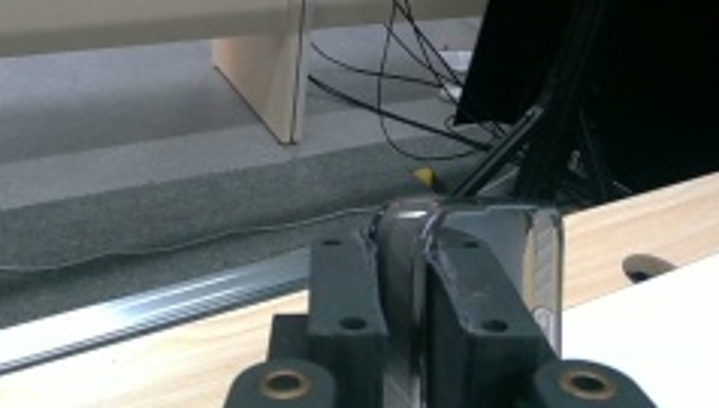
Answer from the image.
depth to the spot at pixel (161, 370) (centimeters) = 37.1
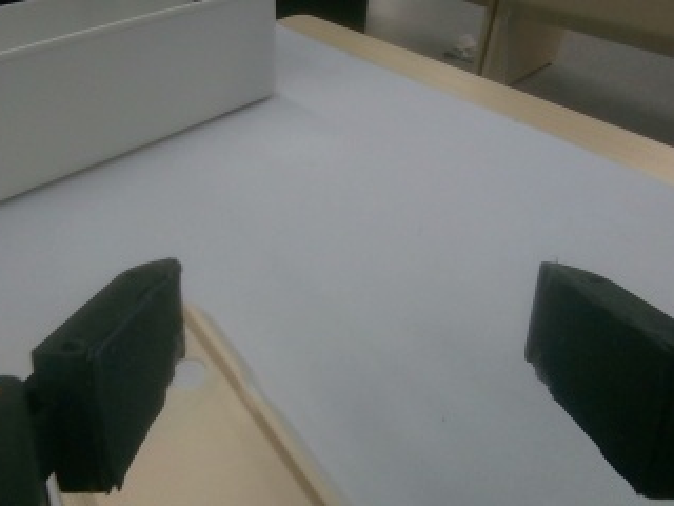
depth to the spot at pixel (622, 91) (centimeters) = 193.6
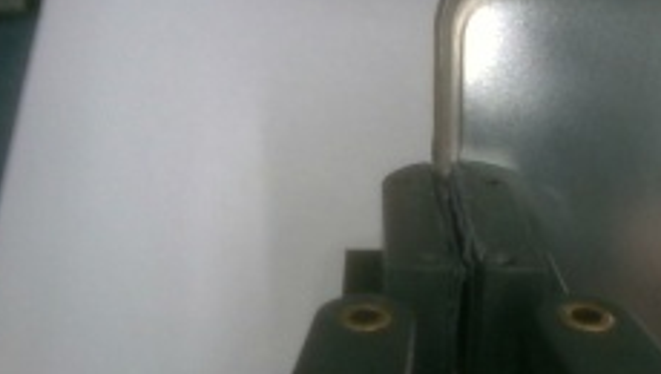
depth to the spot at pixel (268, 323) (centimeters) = 18.1
